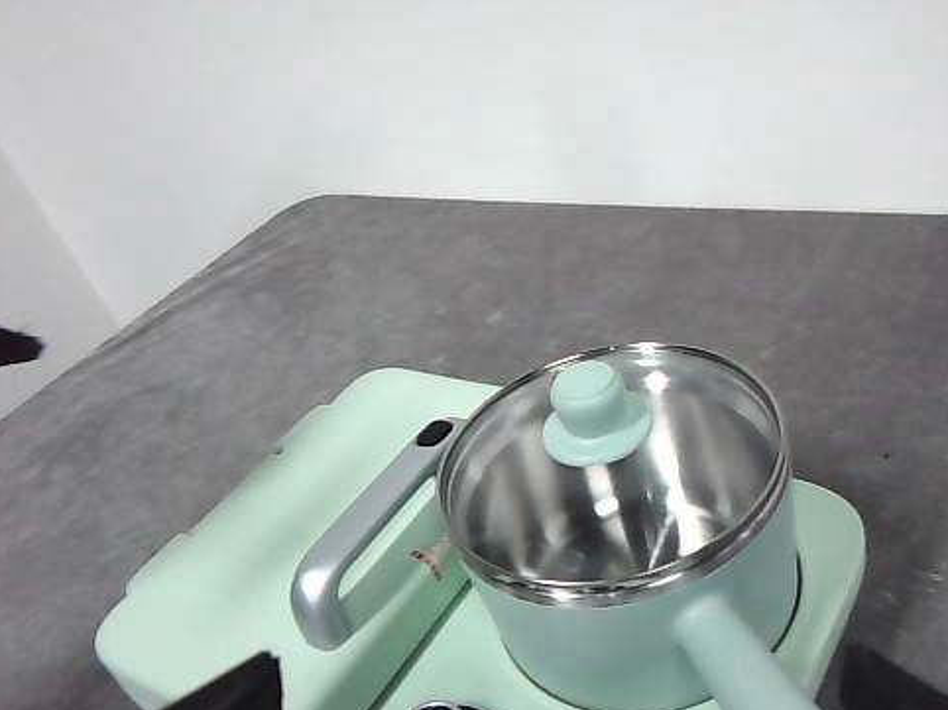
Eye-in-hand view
**Looking at the lid, how wide is it in inches? No need to be exact.**
4 inches

**What's the overall length of the lid in inches? No need to be exact.**
6 inches

**If I'm looking through this camera, how far away is the lid in inches? No need to be exact.**
14 inches

